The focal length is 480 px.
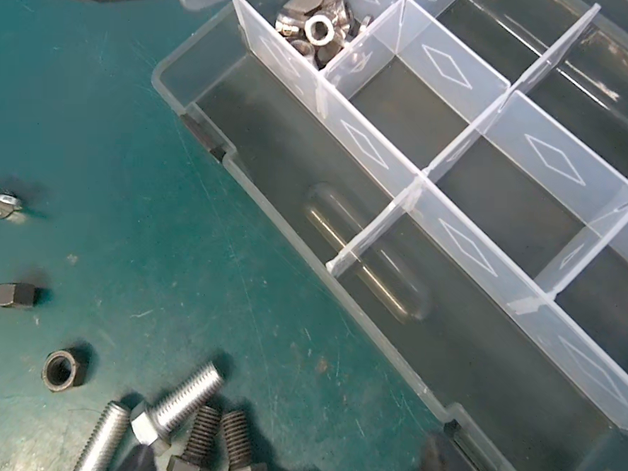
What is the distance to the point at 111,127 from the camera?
31.0 cm

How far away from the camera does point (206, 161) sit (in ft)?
0.988

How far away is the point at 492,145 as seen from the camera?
29.3 cm

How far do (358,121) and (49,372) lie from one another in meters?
0.218

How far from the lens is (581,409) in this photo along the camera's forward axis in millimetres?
261

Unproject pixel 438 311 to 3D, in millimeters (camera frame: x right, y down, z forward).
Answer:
(67, 38, 274)

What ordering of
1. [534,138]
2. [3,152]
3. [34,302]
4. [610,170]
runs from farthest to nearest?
[3,152], [34,302], [534,138], [610,170]

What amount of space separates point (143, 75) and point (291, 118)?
0.110 metres

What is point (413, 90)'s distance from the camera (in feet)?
0.995

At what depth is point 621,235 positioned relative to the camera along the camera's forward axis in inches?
10.32

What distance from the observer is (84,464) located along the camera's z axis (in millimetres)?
246

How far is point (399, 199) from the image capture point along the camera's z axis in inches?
9.15

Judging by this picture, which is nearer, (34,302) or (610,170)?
(610,170)

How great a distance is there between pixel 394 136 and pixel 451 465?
227mm

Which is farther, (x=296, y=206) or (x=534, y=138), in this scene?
(x=296, y=206)

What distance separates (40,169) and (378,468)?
27.1 cm

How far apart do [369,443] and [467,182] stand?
0.486 ft

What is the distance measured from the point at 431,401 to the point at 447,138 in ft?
0.476

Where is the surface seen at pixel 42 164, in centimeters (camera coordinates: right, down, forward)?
(-18.5, -4.6, 30.4)

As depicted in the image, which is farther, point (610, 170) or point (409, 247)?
point (409, 247)

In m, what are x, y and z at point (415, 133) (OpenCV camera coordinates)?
(0.061, -0.059, 0.296)

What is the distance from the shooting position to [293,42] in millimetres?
289

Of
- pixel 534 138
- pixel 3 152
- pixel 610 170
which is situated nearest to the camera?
pixel 610 170
